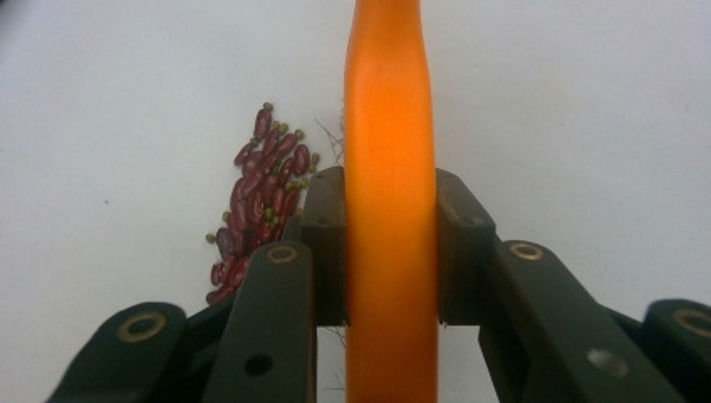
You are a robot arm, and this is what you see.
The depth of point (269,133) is 18.6 cm.
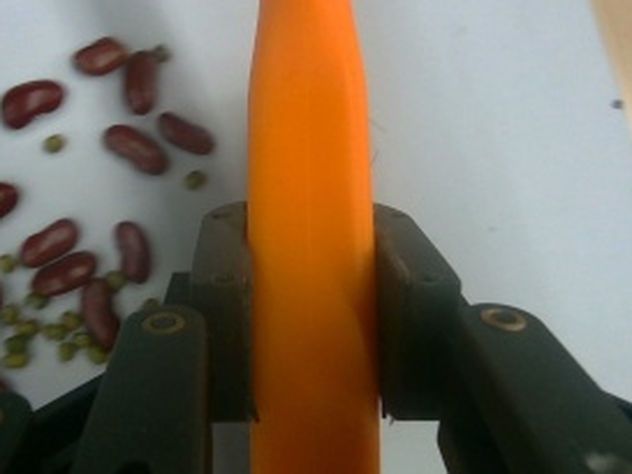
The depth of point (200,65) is 13.7 cm.
